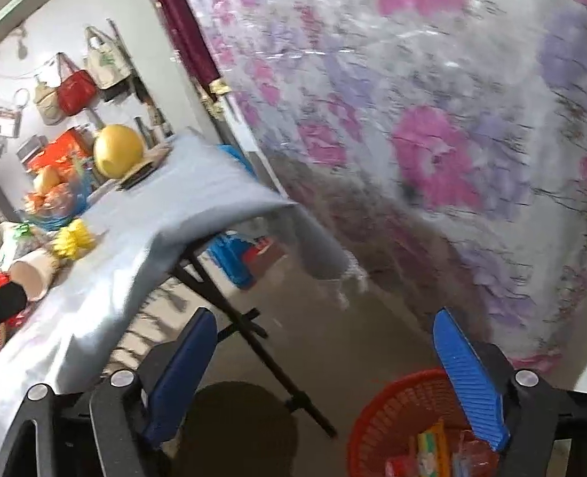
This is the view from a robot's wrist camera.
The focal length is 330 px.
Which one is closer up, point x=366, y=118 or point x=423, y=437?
That would be point x=366, y=118.
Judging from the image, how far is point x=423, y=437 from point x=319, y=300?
About 31 inches, straight-line.
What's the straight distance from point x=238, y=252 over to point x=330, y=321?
About 19 inches, straight-line.
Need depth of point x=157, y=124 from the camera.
About 92 inches.
